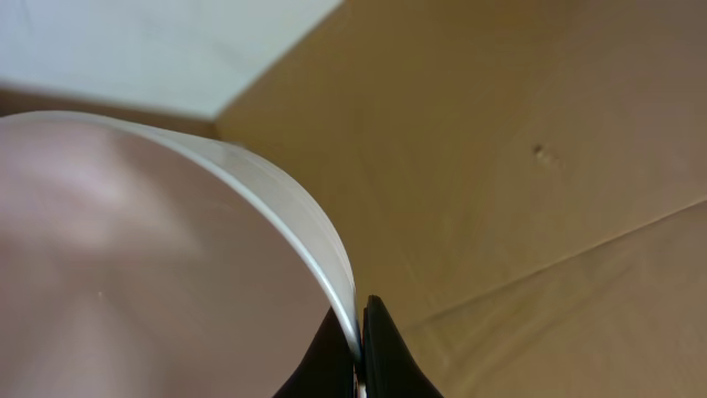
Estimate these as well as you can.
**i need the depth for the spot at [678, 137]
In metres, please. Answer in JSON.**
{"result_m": 0.332}

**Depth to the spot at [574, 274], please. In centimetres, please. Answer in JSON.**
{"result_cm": 37.0}

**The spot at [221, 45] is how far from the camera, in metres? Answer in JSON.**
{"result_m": 0.426}

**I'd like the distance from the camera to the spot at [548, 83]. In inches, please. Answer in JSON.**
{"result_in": 14.6}

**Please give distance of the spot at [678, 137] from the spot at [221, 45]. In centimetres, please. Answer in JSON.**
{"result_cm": 48.6}

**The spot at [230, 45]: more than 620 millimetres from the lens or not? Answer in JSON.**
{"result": false}

